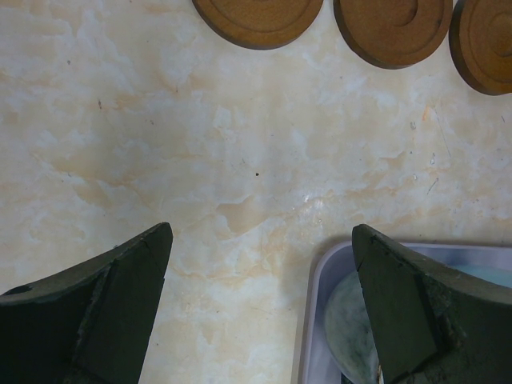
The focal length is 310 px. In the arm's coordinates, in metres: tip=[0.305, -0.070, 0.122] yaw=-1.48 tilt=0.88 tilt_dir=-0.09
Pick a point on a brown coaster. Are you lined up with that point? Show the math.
Brown coaster: at (394, 34)
Going straight down, the gripper lands at: (235, 214)
Gap right in the image ≈ 0.135 m
Gap up in the image ≈ 0.153 m
Image right, in the arm's axes = (cos(yaw), sin(yaw)) = (cos(-1.48), sin(-1.48)) = (0.091, -0.996)
Image up, in the arm's axes = (-sin(yaw), cos(yaw)) = (0.996, 0.091)
Move = gap right · image right + gap up · image up = 0.135 · (0.091, -0.996) + 0.153 · (0.996, 0.091) = (0.165, -0.121) m
New position = tip + move = (0.305, -0.070) + (0.165, -0.121) = (0.470, -0.191) m
Distance to move = √(0.165² + (-0.121)²) = 0.205 m
Lined up (within 0.02 m)? 0.205 ≥ 0.02, so no
